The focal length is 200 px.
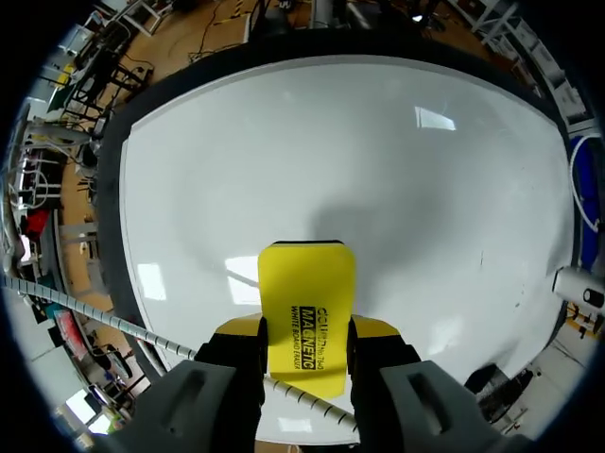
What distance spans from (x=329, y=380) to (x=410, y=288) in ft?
0.39

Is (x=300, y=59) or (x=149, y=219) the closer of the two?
(x=300, y=59)

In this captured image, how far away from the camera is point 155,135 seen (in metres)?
0.18

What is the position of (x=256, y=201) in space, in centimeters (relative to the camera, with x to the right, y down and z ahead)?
(-4.5, -2.6, 17.2)

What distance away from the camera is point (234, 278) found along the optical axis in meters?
0.18

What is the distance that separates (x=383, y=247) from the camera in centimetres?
16.6

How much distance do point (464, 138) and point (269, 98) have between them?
0.682 ft

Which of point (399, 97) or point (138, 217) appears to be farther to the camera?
point (138, 217)

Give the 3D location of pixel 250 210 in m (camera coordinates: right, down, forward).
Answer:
(-0.052, -0.018, 0.174)

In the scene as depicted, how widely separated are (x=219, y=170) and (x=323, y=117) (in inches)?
4.32

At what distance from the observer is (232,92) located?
165mm

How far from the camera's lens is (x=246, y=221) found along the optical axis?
17.5 centimetres

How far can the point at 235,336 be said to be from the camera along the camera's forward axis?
0.07 m

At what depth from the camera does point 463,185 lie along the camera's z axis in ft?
0.50

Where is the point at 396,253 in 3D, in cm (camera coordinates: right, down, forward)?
(7.9, 2.0, 16.5)

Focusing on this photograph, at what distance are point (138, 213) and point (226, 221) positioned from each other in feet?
0.47

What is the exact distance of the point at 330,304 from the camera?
3.56 inches

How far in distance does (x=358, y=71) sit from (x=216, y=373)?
248 mm

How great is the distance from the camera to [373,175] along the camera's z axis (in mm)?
161

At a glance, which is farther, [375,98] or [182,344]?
[182,344]

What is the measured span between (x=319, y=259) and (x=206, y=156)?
16.2 cm
